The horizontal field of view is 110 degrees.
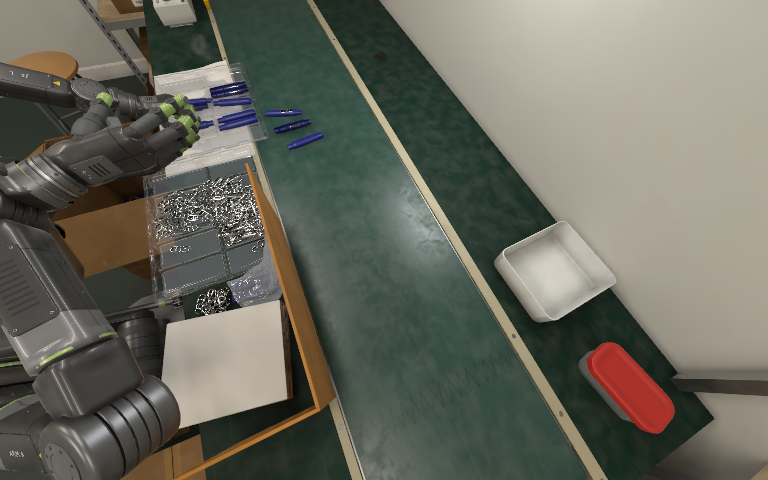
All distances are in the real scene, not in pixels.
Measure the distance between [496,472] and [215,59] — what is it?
5.168 feet

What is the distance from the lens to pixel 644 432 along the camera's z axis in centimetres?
60.1

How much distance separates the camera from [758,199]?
0.457m

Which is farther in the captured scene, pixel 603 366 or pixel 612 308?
pixel 612 308

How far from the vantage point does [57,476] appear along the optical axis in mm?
285

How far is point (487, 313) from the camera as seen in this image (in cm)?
69.7

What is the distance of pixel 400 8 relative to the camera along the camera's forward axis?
122.3 cm

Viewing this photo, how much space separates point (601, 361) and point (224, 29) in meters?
1.751

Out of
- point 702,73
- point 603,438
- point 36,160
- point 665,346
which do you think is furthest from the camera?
point 665,346

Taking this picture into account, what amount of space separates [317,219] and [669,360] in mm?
980

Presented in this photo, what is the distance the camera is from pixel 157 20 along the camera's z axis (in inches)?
45.61

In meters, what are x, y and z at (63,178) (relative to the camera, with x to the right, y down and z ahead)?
(-0.399, -0.077, 0.337)

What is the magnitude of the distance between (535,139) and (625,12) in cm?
31.7

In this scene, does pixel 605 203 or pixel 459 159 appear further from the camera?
pixel 459 159

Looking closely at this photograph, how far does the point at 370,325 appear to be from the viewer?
2.180ft

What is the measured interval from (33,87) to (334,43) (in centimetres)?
94.8

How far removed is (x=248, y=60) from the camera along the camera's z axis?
1084 millimetres

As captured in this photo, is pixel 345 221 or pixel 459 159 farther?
pixel 459 159

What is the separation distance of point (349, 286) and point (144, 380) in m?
0.424

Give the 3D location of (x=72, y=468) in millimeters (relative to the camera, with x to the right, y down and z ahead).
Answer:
(-312, 229, 271)

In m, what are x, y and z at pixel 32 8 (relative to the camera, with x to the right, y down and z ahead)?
(-2.125, -1.400, 1.637)

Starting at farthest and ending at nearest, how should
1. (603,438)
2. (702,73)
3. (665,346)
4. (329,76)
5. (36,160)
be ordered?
(329,76), (665,346), (603,438), (702,73), (36,160)

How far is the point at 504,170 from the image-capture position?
0.914 metres
